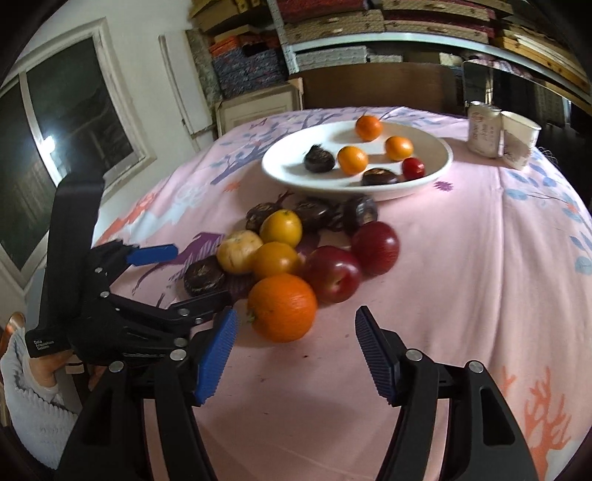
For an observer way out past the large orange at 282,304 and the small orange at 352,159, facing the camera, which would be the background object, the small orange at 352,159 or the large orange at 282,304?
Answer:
the large orange
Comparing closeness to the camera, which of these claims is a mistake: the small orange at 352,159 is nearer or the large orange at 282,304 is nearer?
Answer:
the small orange is nearer
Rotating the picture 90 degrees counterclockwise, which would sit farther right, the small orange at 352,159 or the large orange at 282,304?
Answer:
the large orange
